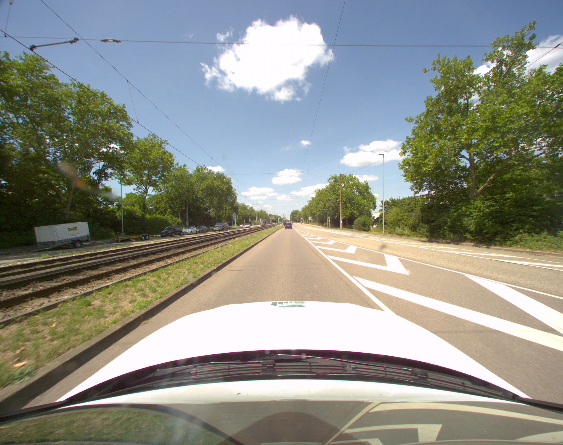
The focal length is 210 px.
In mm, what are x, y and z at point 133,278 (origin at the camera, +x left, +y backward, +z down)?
(3825, -5283, 1407)

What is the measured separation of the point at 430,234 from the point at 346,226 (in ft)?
123

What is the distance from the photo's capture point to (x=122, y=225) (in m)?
28.7

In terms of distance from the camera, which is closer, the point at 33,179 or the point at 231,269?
the point at 231,269

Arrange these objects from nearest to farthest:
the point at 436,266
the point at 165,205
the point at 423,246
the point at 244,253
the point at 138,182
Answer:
the point at 436,266 < the point at 244,253 < the point at 423,246 < the point at 138,182 < the point at 165,205

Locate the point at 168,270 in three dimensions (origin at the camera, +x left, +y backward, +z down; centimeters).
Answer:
(359, -644, 150)

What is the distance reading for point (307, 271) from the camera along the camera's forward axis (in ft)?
21.7

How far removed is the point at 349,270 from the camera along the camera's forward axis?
6681 millimetres

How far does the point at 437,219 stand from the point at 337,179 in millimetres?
39152

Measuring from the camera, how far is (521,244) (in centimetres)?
1207

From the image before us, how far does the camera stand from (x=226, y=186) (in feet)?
219

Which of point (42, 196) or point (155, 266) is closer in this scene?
point (155, 266)

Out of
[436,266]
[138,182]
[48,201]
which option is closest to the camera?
[436,266]

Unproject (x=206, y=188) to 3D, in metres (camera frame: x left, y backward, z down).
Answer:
(21.05, -55.80, -8.45)

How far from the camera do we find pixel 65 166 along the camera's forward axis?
18.6m

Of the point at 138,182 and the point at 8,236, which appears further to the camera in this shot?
the point at 138,182

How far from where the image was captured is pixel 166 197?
161 ft

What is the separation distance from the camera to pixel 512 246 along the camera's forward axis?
12285 millimetres

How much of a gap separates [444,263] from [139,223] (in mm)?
37197

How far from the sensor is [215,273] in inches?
255

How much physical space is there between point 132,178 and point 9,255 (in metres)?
21.5

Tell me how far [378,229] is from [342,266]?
3805 centimetres

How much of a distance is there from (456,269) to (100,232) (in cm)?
3351
